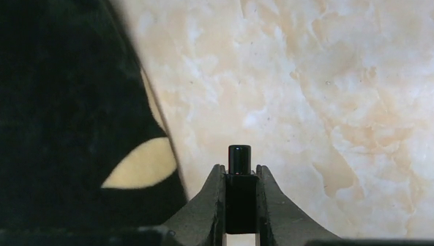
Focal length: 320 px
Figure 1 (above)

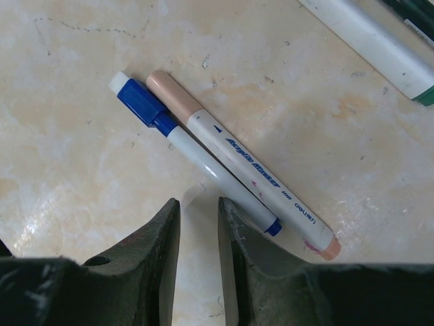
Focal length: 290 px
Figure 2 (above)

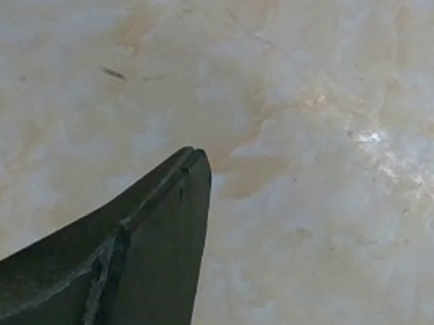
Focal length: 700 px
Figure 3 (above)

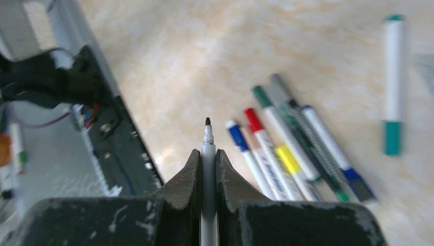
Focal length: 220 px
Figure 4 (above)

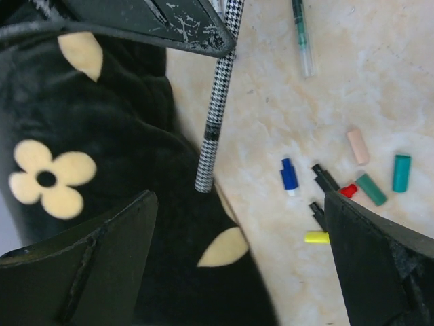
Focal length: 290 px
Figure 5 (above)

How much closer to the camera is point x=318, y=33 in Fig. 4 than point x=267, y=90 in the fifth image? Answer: 85 millimeters
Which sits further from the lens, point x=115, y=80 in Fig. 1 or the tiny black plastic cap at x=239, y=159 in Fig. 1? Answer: point x=115, y=80 in Fig. 1
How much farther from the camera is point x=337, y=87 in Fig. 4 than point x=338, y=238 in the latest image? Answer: 94 millimeters
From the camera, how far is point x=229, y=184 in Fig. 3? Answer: 280 millimeters
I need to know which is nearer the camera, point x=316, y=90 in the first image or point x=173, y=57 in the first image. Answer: point x=316, y=90 in the first image
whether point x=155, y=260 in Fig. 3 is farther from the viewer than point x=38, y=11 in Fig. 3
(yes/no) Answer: no
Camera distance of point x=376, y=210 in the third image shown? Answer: 276 millimeters
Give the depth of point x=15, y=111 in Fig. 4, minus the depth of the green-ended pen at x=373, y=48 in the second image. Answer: 511 millimeters
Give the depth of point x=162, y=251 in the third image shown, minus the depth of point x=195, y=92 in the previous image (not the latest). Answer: -195 millimeters
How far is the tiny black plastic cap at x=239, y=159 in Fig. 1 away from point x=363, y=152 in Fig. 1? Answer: 119 millimeters
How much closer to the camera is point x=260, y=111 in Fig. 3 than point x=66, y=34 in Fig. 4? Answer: 229 millimeters
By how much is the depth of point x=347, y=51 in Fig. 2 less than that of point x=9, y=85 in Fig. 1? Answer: 114 millimeters
